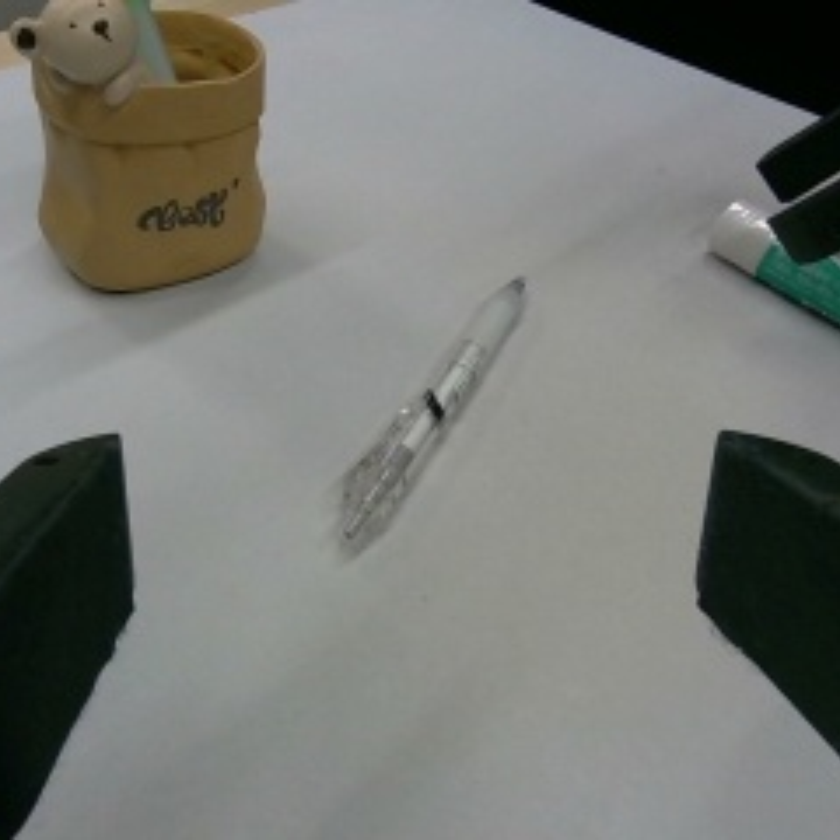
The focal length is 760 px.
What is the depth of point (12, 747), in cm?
6.8
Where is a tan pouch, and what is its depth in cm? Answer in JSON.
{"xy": [152, 187], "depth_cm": 25.3}
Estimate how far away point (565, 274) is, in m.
0.324
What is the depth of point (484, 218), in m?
0.348
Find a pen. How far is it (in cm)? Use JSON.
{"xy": [376, 484], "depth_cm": 22.9}
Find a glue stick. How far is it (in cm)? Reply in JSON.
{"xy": [838, 288], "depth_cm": 30.4}
